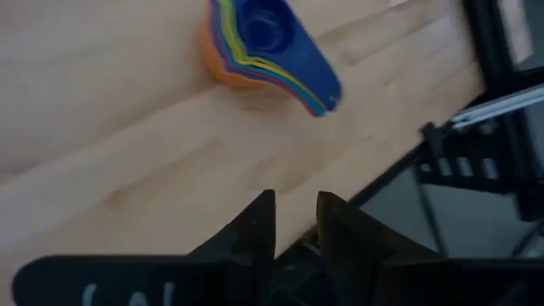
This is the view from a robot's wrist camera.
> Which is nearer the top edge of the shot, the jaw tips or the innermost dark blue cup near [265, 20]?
The innermost dark blue cup near [265, 20] is nearer the top of the shot than the jaw tips.
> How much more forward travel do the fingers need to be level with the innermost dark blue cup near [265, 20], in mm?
Moving straight along its axis, the tool tip reaches the level of the innermost dark blue cup near [265, 20] after 156 mm.
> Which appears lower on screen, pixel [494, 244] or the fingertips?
In the picture, pixel [494, 244] appears lower than the fingertips.
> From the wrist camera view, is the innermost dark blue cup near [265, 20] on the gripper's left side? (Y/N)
Y
